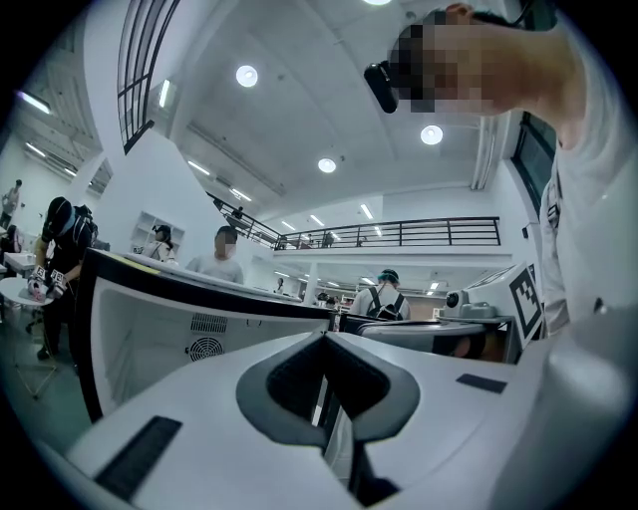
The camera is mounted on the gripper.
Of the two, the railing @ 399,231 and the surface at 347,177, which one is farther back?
The surface at 347,177.

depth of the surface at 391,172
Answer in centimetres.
446.0 cm, roughly.

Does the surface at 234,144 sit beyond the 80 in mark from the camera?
yes

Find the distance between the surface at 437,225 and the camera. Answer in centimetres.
About 348.3 cm from the camera.

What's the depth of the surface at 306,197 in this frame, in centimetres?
About 641.3 cm from the camera.

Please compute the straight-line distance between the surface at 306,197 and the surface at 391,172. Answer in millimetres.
~3623 mm

